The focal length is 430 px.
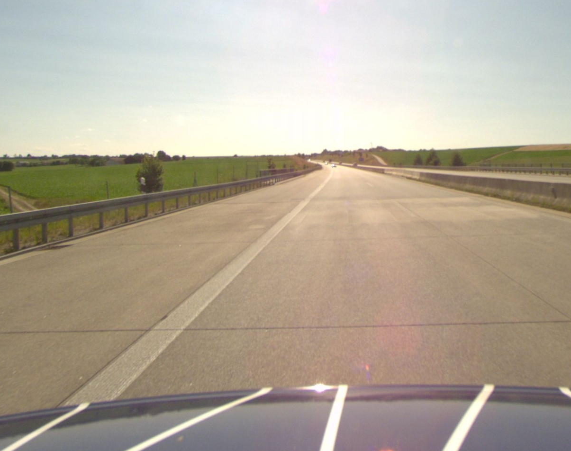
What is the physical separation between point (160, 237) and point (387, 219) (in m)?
6.04

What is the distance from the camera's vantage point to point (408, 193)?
21.2 m

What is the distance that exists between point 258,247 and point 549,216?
816cm

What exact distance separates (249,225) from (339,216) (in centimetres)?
286

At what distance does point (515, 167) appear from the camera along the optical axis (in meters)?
48.5

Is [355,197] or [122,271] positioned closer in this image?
[122,271]

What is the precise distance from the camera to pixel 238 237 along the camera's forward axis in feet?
35.2

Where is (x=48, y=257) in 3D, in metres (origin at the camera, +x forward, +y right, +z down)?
(9.49, -4.62, 0.57)

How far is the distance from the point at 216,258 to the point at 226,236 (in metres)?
2.64

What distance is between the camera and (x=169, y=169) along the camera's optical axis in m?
29.6

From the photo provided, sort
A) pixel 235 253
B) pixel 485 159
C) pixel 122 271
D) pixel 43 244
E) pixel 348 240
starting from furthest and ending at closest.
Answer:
pixel 485 159 > pixel 43 244 > pixel 348 240 > pixel 235 253 > pixel 122 271

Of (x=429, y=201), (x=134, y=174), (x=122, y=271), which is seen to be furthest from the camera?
(x=134, y=174)

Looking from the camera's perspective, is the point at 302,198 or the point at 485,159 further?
the point at 485,159

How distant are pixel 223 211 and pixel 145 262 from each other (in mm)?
8754

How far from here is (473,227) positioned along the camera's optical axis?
33.6 feet

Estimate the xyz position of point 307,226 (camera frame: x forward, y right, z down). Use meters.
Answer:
(11.98, 0.67, 0.00)

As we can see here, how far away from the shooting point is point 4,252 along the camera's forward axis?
33.7 feet

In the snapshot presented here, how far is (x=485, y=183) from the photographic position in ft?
63.8

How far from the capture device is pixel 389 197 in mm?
19545

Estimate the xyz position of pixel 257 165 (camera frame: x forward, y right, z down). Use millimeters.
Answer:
(40604, -2449, -5689)

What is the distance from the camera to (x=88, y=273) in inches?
309

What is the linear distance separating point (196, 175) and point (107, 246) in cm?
1676

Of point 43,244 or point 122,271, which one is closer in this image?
point 122,271
